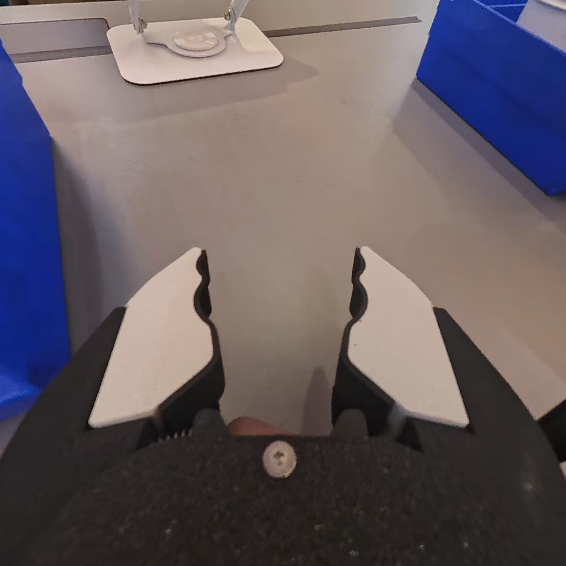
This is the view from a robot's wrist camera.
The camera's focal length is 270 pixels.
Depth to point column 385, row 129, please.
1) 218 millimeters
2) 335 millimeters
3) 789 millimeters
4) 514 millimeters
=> 2)
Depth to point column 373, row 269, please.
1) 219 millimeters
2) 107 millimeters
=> 2)
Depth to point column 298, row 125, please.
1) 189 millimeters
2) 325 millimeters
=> 2)
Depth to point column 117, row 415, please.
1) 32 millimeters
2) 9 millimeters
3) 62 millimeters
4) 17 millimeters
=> 3)
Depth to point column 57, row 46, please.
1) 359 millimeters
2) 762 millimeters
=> 1)
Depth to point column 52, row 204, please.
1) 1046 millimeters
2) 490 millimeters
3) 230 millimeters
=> 3)
